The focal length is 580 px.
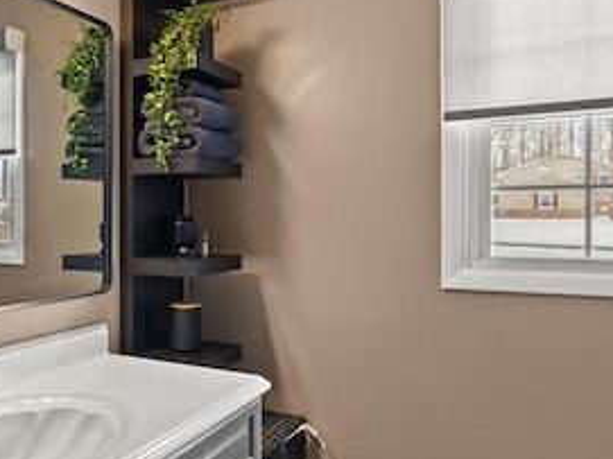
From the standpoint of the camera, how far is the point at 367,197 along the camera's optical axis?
1.89 meters

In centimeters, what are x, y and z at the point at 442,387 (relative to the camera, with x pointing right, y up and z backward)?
(39, -47, -184)

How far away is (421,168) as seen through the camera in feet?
6.00

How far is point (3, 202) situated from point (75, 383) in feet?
1.61

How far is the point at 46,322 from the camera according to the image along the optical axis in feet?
5.11

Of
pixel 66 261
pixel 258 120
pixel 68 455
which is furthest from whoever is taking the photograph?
pixel 258 120

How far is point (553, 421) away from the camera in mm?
1741

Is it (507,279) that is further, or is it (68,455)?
(507,279)

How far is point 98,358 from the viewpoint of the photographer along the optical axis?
1656 millimetres

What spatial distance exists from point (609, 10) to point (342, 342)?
1.21 m

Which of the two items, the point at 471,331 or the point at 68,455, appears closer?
the point at 68,455

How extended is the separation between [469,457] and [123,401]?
107cm

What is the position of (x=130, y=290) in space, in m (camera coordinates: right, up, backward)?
(-0.58, -0.19, -1.84)

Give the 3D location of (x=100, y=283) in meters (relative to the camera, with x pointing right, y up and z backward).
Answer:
(-0.65, -0.17, -1.75)

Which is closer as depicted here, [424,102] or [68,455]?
[68,455]

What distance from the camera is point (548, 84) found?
1.68m

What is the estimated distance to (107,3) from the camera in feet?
5.70

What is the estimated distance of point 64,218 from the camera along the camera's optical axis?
5.21 ft

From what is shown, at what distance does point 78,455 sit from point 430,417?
1.07 metres

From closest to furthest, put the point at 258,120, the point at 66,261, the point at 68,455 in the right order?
the point at 68,455 → the point at 66,261 → the point at 258,120

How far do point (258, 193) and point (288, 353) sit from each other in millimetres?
555

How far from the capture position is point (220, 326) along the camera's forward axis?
2085 mm

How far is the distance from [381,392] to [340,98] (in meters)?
0.95
